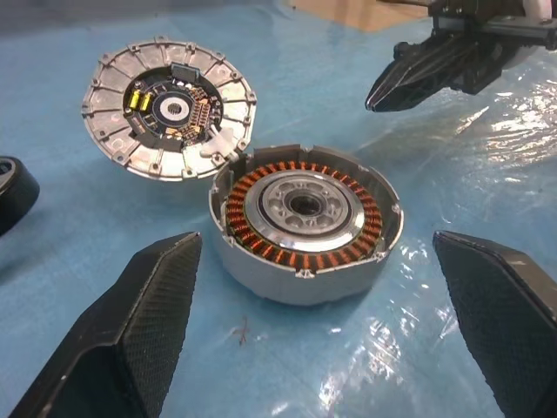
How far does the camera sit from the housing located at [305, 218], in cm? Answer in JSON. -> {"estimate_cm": 16}
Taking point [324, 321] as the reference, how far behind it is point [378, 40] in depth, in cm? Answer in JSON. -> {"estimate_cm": 30}
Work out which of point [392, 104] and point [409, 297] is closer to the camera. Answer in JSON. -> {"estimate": "point [409, 297]"}
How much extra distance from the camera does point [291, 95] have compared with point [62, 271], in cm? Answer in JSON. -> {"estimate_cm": 15}
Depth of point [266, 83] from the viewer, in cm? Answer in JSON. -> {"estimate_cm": 34}
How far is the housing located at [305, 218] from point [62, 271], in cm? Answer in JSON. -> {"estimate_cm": 12}
